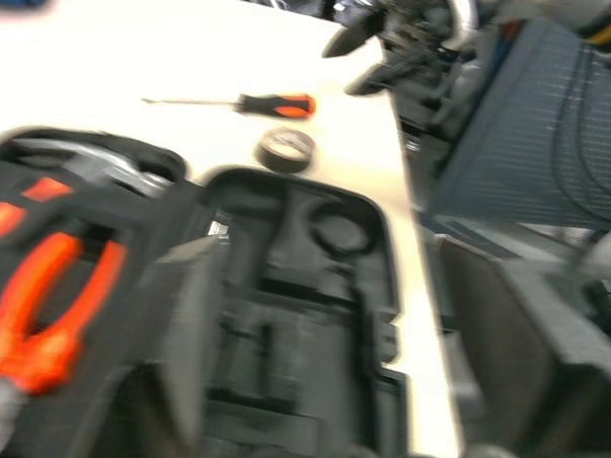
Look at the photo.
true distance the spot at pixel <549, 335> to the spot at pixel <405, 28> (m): 0.33
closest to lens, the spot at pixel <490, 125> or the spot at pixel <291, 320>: spot at pixel <291, 320>
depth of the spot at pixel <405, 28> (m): 0.33
